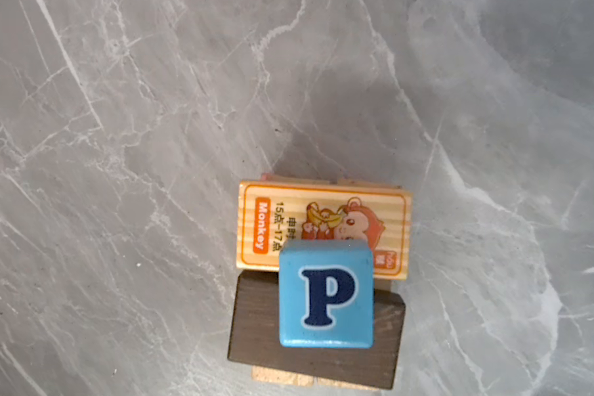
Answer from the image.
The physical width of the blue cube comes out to 1 inch.
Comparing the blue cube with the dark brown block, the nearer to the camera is the blue cube.
